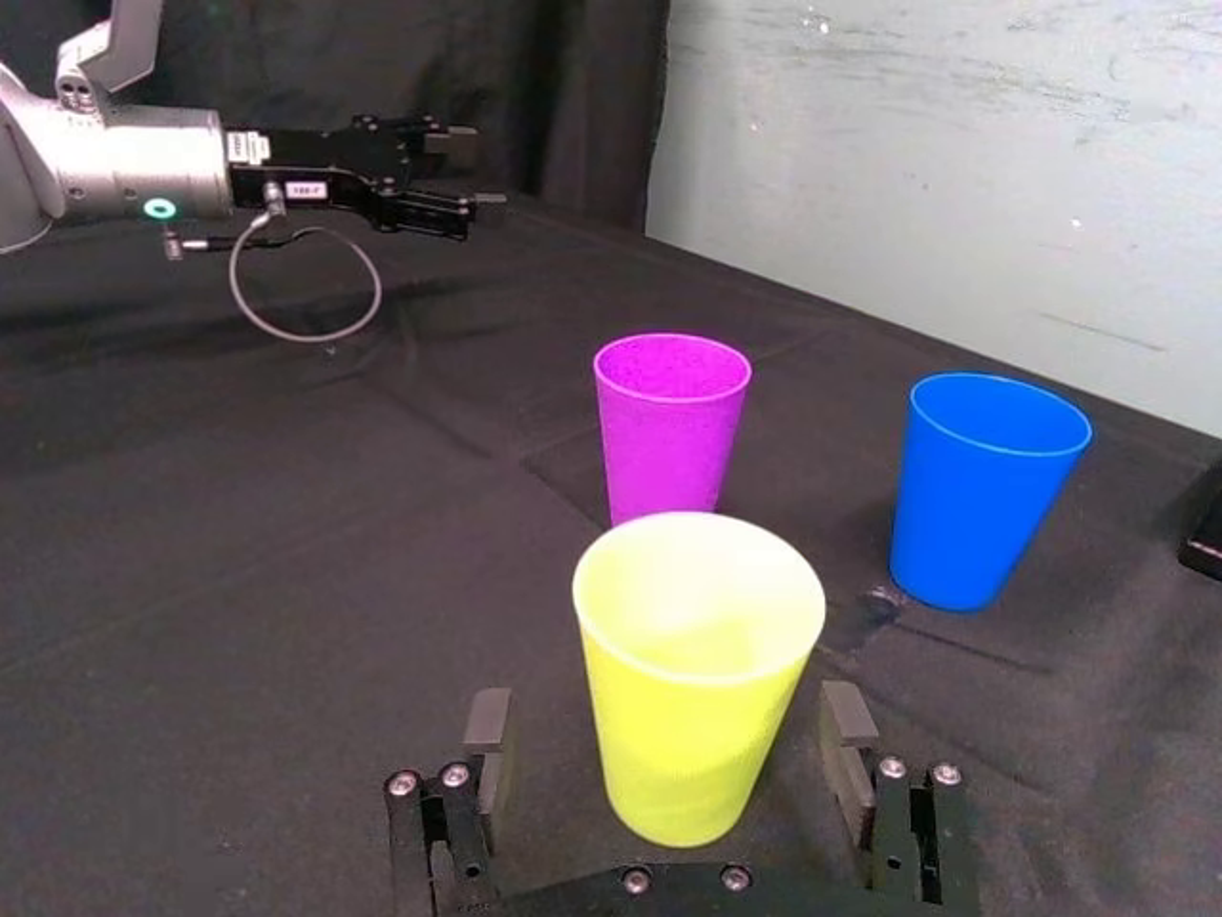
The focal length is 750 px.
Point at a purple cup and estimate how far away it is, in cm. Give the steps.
Position in the image: (655, 469)
Endpoints: (602, 432), (737, 418)
Size in pixels = √((737 − 602)² + (432 − 418)²) = 136 px
True size ≈ 5.4 cm
Depth = focal length × true size / size in pixels = 750 × 5.4 / 136 = 29.8 cm
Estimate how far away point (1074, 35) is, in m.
0.639
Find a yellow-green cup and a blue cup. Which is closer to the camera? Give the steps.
Yellow-green cup: pixel (701, 610), depth ≈ 22.8 cm
Blue cup: pixel (951, 533), depth ≈ 28.3 cm
Compare the depths: 22.8 < 28.3
Answer: yellow-green cup
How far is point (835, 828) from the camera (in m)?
0.225
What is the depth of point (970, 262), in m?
0.767
